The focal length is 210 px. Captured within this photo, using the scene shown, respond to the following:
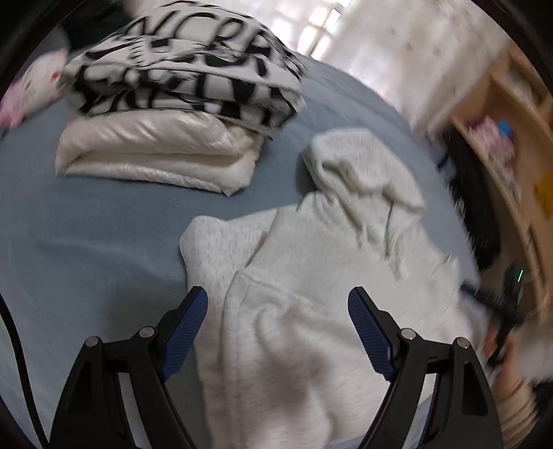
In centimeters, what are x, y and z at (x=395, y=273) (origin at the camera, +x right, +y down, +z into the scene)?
(18.9, 6.1, 29.4)

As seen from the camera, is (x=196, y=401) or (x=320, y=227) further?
(x=320, y=227)

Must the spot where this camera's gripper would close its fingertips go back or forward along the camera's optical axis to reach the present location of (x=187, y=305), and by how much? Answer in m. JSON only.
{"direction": "back", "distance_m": 0.039}

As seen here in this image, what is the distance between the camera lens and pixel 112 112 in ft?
0.490

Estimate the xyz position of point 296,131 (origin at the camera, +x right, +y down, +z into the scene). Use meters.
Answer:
(0.040, -0.201, 0.379)

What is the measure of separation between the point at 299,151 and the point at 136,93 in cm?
27.8

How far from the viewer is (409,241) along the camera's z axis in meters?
0.348

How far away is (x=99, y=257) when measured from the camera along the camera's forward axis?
0.163 metres

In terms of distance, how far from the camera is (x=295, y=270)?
222 millimetres

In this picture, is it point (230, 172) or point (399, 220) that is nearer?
point (230, 172)

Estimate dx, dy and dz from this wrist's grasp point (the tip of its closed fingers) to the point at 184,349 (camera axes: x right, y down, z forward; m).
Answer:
(-0.039, 0.015, -0.054)

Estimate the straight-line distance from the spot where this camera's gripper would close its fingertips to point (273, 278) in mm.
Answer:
74

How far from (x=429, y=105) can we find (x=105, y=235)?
1.435 m

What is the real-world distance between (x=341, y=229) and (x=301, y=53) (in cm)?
106.4

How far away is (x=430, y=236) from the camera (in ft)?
1.381

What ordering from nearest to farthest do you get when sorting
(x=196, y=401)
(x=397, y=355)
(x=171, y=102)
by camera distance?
(x=397, y=355) < (x=196, y=401) < (x=171, y=102)

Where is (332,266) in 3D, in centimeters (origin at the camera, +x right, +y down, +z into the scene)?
(6.9, 3.9, 24.9)

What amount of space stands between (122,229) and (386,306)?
344mm

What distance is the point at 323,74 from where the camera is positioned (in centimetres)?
67.3

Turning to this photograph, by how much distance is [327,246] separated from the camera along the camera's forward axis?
26.2cm

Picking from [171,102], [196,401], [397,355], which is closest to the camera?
[397,355]

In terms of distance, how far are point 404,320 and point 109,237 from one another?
15.67 inches

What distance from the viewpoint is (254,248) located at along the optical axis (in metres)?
0.216

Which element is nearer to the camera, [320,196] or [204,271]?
[204,271]

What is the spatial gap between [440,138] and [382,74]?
53.4 centimetres

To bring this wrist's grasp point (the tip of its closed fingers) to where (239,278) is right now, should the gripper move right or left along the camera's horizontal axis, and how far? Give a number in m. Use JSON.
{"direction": "left", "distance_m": 0.032}

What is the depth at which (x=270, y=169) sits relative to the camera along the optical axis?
30.6 centimetres
